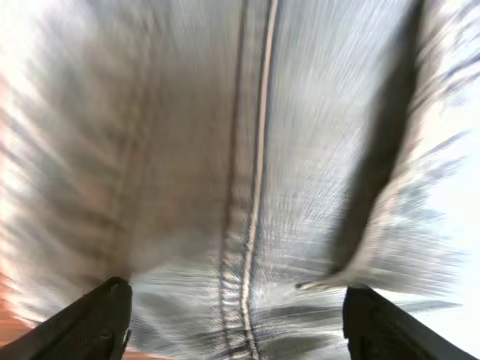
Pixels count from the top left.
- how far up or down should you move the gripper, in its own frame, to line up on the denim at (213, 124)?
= up: 0.040m
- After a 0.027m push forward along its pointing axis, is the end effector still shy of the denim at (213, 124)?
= yes
